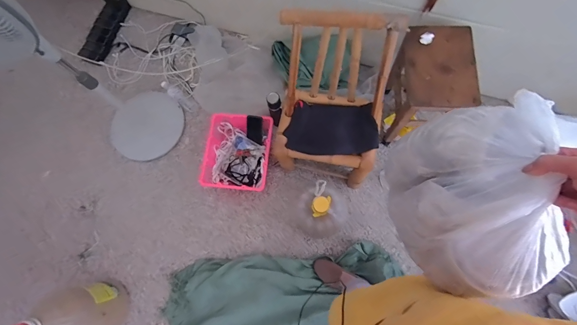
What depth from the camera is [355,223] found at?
1.329 m

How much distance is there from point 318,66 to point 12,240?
5.307 feet

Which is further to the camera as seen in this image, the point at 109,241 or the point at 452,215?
the point at 109,241

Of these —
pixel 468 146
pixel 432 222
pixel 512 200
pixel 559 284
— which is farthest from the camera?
pixel 559 284

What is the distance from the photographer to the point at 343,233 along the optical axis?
1.305m

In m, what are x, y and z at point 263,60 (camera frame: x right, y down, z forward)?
(-0.129, -0.526, 1.440)

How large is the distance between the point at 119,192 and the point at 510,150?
156.4 cm

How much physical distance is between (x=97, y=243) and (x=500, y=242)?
5.176 ft

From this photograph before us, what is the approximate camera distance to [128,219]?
1378 mm

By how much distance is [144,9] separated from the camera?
1.721 metres

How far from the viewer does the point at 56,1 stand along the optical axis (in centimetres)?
157.4

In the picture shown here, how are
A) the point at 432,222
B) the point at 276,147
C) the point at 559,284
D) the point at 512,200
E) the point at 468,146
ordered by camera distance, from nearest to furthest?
the point at 512,200, the point at 468,146, the point at 432,222, the point at 276,147, the point at 559,284

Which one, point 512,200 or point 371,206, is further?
point 371,206

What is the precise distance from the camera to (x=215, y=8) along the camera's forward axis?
5.086 ft

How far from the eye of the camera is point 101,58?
1649 mm

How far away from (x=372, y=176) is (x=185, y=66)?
1.214 metres

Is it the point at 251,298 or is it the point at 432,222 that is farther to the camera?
the point at 251,298

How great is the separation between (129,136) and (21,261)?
2.440 ft

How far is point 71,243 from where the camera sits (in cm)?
133.9

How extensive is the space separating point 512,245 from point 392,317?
233 millimetres

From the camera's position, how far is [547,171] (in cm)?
34.1

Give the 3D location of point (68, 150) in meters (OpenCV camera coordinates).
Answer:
(-1.258, -0.071, 1.591)

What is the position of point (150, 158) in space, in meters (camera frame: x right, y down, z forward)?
(-0.711, -0.023, 1.436)
